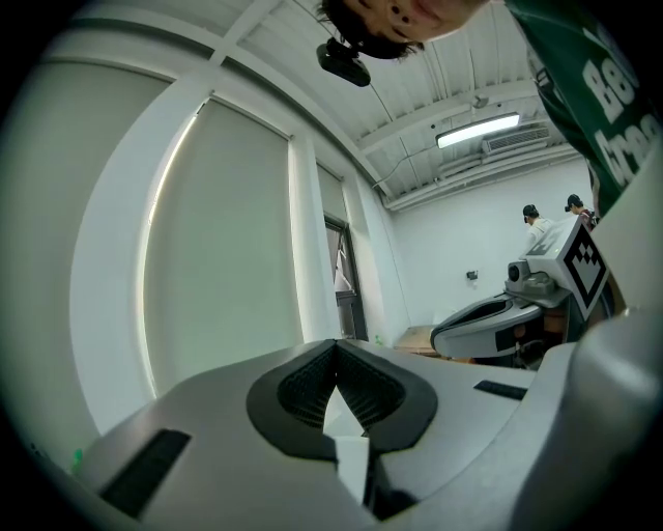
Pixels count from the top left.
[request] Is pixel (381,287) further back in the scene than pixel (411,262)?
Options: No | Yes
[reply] No
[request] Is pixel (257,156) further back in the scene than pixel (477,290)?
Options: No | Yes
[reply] No
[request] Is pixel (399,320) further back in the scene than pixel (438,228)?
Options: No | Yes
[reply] No
